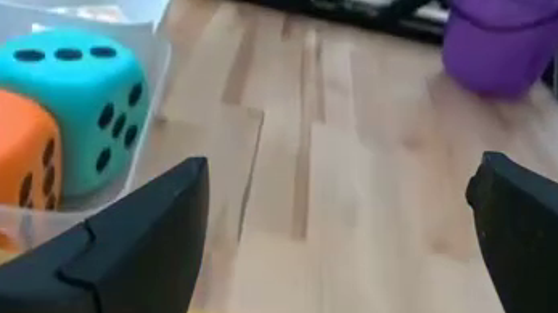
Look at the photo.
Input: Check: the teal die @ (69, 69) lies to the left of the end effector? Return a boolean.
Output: True
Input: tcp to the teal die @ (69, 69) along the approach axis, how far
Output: 7.6 inches.
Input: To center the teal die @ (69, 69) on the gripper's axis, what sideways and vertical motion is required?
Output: Left by 5.6 inches, down by 1.6 inches.
